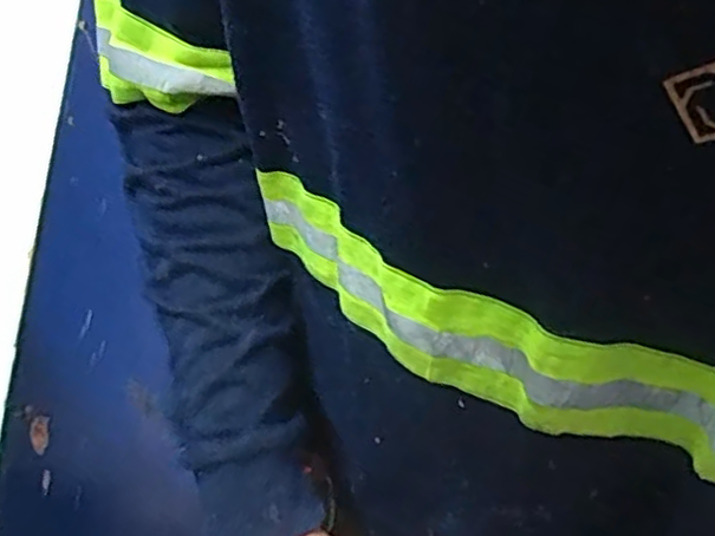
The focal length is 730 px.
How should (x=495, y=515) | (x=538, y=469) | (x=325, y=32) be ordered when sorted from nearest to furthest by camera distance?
(x=325, y=32) → (x=538, y=469) → (x=495, y=515)

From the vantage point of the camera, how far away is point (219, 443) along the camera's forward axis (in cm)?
32.0

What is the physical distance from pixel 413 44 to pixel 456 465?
0.620ft

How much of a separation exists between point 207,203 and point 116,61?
7.8cm

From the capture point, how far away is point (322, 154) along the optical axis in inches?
10.99

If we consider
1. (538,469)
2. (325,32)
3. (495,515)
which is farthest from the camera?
(495,515)

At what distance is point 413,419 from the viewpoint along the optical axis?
1.049 feet

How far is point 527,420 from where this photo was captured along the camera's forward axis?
29.0 centimetres

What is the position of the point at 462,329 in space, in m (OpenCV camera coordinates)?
(0.039, 0.023, 0.279)

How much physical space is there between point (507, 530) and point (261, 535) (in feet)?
0.379

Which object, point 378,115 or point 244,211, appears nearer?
point 378,115

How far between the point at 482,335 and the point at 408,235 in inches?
1.96

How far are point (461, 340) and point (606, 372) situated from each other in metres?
0.053

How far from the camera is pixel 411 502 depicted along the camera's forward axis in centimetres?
37.0

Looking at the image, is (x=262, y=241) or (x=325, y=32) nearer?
(x=325, y=32)

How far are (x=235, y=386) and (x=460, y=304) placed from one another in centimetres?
12.1

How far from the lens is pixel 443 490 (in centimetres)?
34.2

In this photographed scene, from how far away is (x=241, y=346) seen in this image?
0.339 meters

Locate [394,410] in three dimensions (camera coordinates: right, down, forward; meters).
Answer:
(0.015, 0.062, 0.323)

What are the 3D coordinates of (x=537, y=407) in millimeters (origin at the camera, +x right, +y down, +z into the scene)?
(68, 53, 283)

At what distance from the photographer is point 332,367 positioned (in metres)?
0.356

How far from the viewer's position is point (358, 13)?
0.223 meters
